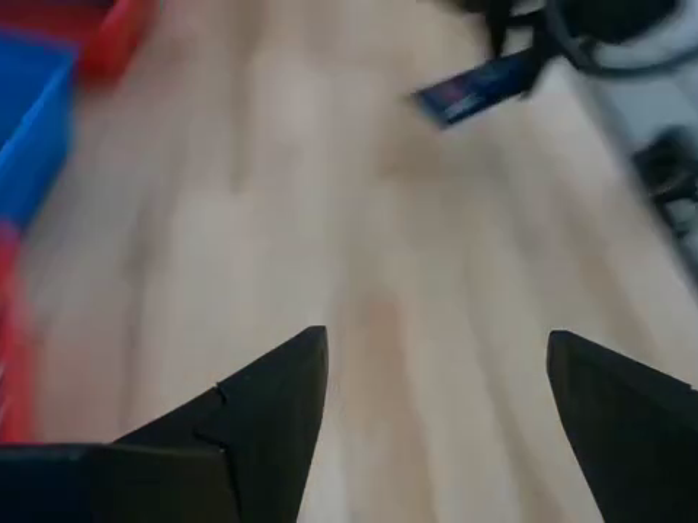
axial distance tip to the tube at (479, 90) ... 29 cm
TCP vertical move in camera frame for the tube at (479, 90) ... Up
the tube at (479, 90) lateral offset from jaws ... 5 cm to the right
